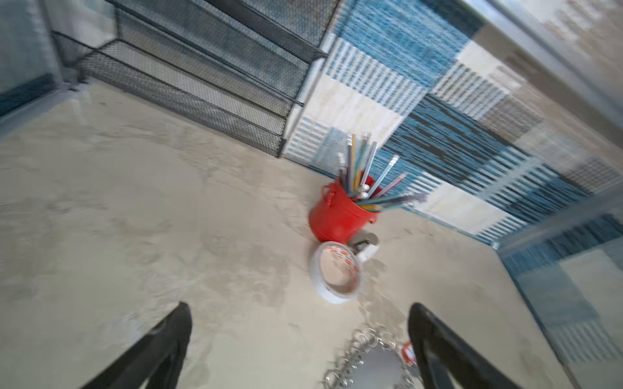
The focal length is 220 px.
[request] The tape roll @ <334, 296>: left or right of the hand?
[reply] right
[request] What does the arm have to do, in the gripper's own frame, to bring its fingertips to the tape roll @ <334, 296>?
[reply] right 2.3 inches, then down 8.0 inches, then forward 6.6 inches
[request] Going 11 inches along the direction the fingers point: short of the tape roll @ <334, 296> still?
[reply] nope
